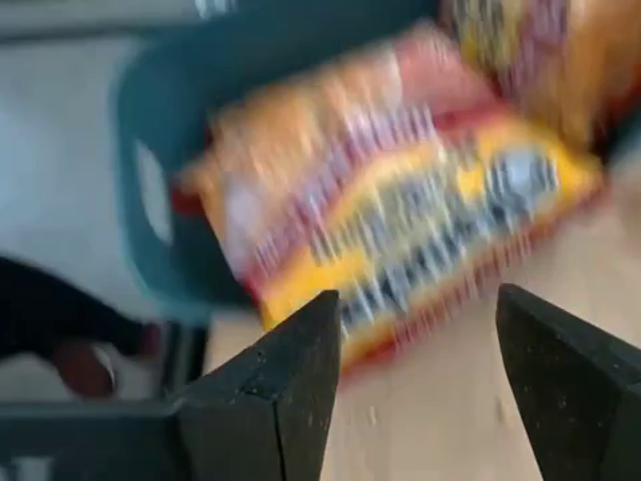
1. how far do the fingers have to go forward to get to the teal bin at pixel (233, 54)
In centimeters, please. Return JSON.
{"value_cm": 14.6}
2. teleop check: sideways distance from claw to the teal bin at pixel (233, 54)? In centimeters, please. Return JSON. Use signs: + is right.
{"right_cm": -8.4}
